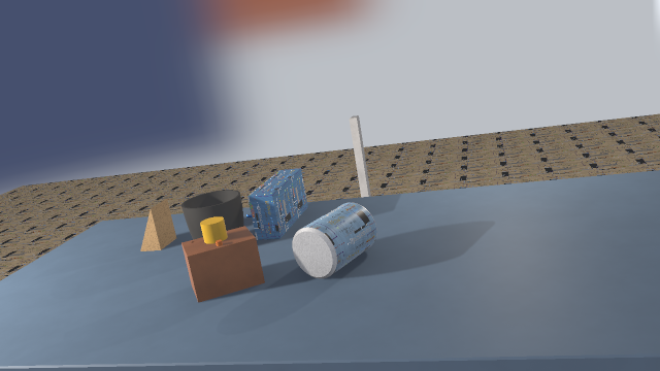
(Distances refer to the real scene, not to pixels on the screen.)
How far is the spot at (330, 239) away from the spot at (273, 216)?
About 23 cm.

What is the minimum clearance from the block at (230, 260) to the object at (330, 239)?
About 5 cm.

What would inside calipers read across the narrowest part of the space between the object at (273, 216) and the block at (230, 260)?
About 12 cm.

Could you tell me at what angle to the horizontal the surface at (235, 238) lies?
About 2°.

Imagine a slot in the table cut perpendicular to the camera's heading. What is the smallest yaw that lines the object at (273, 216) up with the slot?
About 75°.

